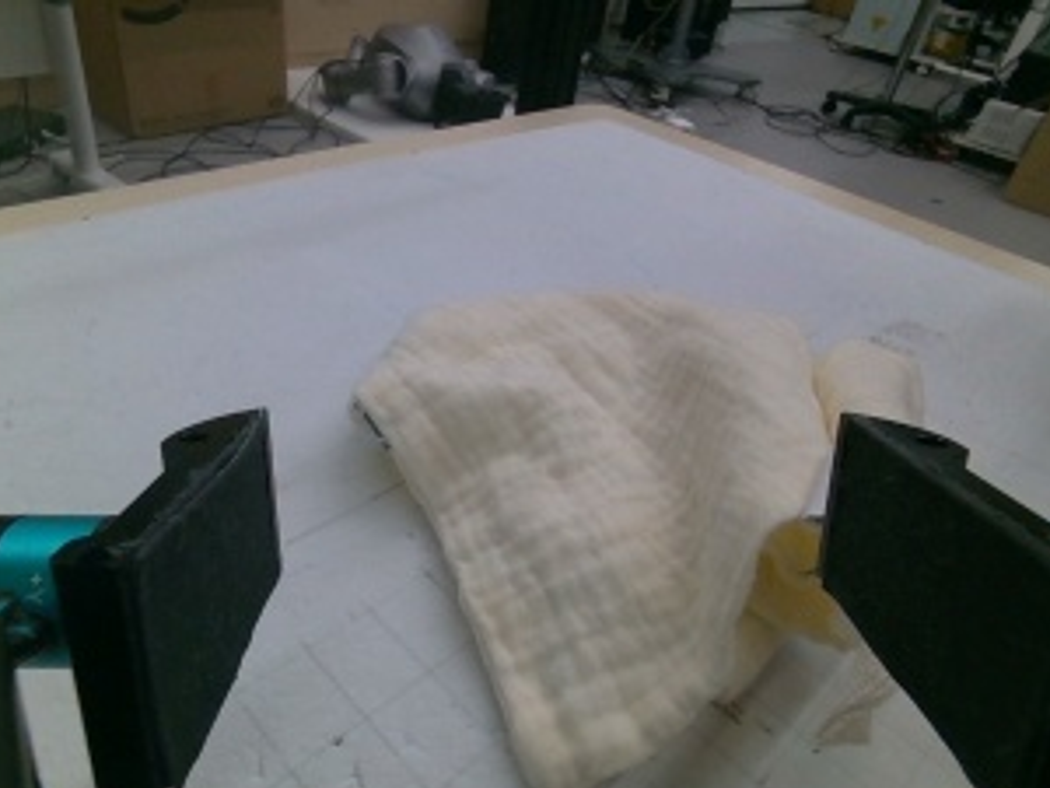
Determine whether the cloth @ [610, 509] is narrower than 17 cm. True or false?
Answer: True.
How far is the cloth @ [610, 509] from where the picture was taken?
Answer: ~20.3 cm.
